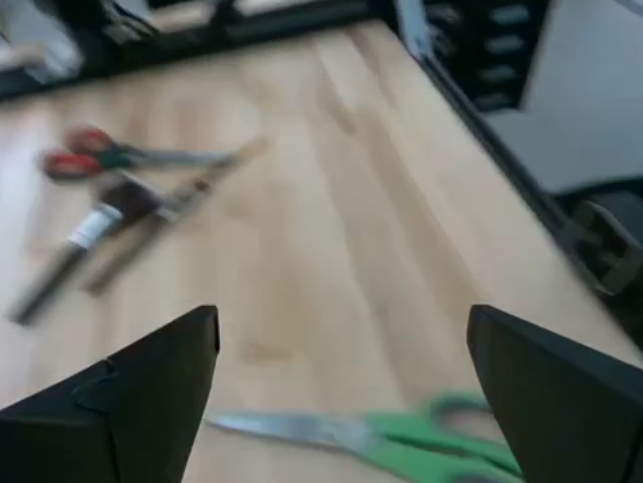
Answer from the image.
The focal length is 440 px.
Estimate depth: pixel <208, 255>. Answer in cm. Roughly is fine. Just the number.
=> 33
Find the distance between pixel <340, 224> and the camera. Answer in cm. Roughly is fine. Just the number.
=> 34
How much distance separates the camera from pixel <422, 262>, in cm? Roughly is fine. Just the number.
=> 31
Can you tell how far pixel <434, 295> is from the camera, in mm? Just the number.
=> 291
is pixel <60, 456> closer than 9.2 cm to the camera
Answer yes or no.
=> yes
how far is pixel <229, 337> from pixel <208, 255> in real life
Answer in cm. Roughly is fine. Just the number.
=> 8
